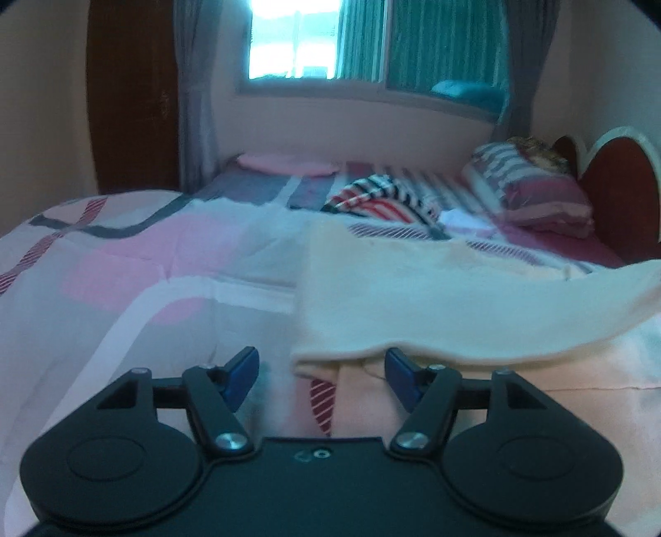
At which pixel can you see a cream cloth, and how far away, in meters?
(455, 298), 0.226 metres

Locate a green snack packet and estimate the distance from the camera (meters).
I can't find the green snack packet in this picture.

